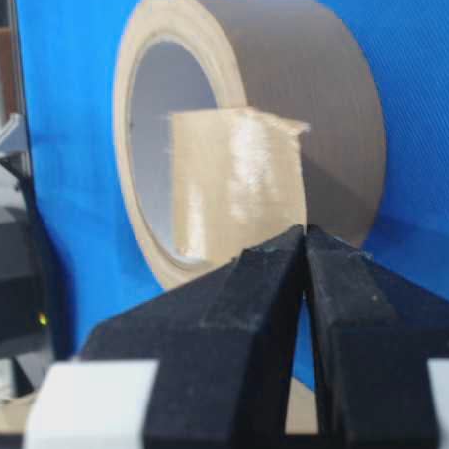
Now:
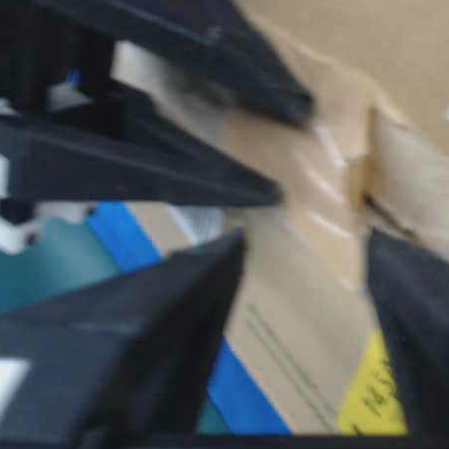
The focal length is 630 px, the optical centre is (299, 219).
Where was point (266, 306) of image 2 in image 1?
out of view
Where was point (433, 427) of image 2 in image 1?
on the gripper
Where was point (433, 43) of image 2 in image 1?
out of view
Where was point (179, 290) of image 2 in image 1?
on the gripper
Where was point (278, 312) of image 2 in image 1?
out of view
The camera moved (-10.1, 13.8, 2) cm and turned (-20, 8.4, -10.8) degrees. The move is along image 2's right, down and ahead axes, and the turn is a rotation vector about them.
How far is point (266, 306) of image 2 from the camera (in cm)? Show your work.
Same point in image 1: out of view, so can't triangulate
Depth ≈ 16.6 cm
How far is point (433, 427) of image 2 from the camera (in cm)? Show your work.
Same point in image 1: it moves with the camera, so can't triangulate
Depth ≈ 10.9 cm
